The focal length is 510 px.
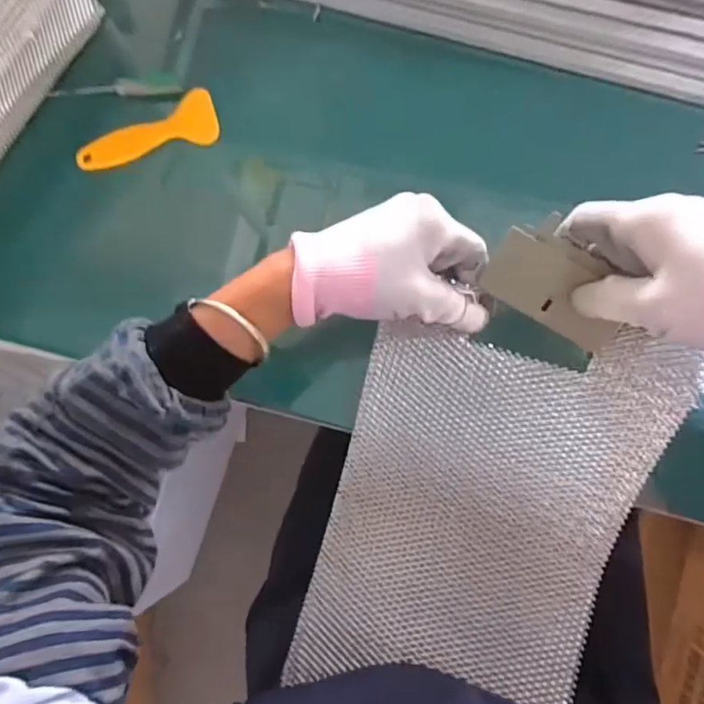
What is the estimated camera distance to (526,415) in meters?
0.342

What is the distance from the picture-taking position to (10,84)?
1.447 ft

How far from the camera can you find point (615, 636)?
45.3 centimetres

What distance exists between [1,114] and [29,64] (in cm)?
5.0

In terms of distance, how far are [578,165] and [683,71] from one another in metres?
0.419

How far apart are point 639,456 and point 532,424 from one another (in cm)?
6.9

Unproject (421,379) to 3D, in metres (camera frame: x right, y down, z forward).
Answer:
(0.049, 0.019, 0.360)

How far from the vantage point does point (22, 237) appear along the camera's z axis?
0.524 m

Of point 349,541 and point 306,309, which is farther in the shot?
point 349,541

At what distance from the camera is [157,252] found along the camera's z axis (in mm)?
660

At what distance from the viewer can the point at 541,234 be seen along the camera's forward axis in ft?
0.952

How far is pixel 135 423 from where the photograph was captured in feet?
0.926

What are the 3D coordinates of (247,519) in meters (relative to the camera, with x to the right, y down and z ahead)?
(-0.260, 0.417, 1.256)

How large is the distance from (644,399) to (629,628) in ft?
0.979

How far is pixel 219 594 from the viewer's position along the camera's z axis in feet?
3.973

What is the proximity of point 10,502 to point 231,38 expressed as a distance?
89.6 centimetres

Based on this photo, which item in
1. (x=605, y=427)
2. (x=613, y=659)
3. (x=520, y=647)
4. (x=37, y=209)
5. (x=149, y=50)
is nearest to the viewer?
(x=605, y=427)

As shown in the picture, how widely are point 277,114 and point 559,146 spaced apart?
491mm

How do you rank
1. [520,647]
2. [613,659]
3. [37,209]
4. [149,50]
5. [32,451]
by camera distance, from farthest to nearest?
[149,50] → [37,209] → [613,659] → [520,647] → [32,451]

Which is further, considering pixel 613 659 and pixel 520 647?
pixel 613 659

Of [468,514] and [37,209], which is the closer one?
[468,514]

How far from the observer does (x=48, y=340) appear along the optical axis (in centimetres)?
57.2

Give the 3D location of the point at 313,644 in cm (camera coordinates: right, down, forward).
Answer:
(-2.9, 22.2, 38.0)
